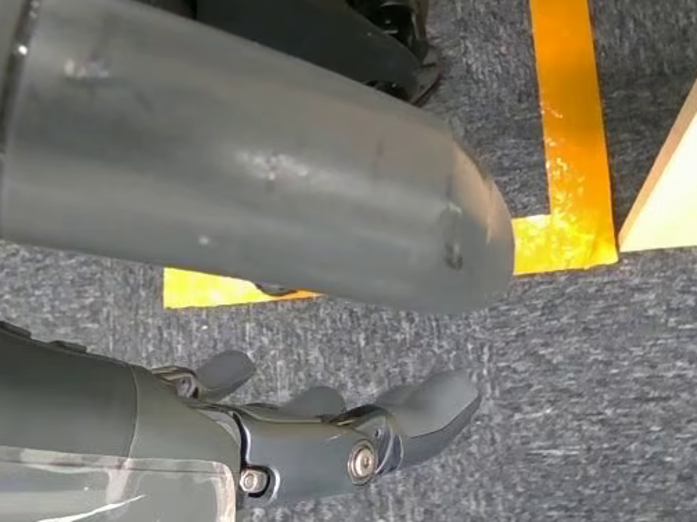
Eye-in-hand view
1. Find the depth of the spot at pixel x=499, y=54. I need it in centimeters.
72.4 cm
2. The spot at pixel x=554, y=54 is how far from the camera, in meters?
0.705 m
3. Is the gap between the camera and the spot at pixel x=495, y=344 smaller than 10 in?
no
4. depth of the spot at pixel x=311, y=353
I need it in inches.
28.7 in
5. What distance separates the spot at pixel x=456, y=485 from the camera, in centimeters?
65.4 cm
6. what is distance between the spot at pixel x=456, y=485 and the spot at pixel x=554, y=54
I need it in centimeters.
50.3 cm
